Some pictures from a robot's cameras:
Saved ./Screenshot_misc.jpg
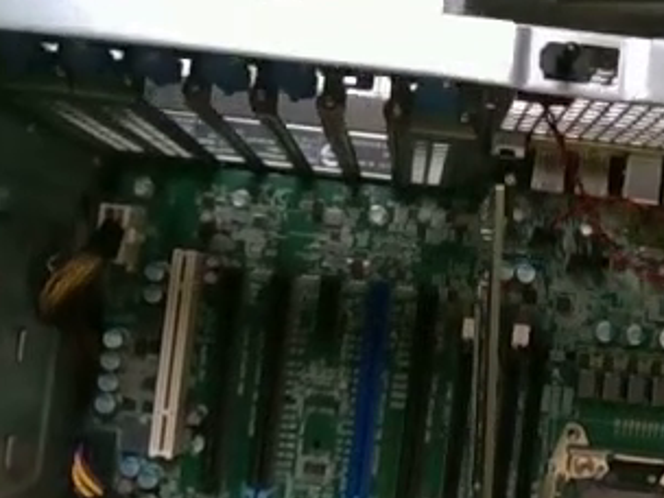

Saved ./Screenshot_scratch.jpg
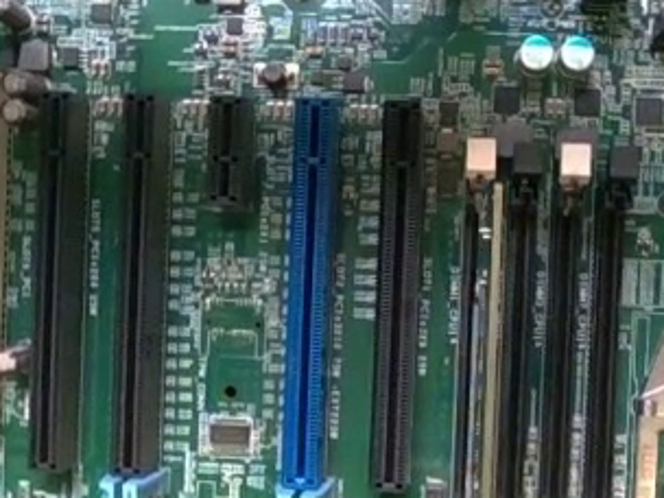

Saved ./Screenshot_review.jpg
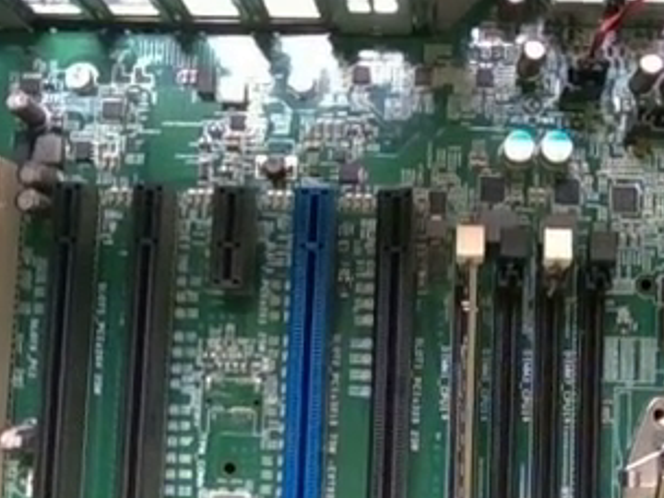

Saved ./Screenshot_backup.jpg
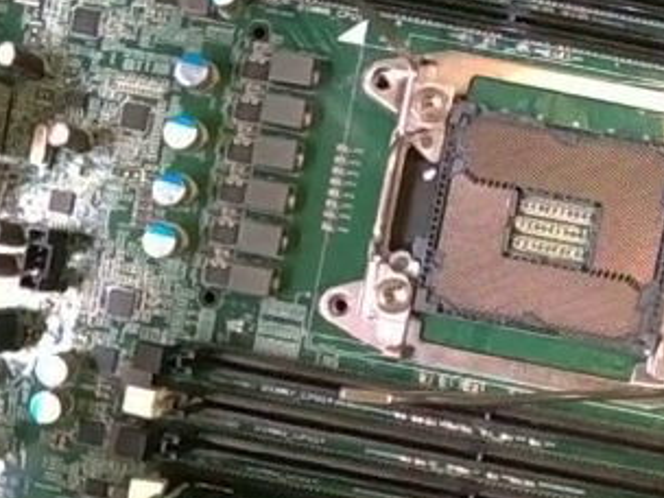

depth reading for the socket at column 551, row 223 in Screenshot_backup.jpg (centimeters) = 20.8
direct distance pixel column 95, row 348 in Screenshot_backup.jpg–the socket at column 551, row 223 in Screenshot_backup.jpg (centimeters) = 11.8
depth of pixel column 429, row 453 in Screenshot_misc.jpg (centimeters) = 36.0
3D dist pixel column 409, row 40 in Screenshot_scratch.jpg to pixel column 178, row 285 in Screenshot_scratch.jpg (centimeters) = 8.2
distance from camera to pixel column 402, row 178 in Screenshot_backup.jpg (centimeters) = 21.2
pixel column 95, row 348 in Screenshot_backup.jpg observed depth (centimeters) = 22.1
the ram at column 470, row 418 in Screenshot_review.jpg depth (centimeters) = 20.8
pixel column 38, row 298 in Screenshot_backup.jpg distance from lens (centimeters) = 22.3
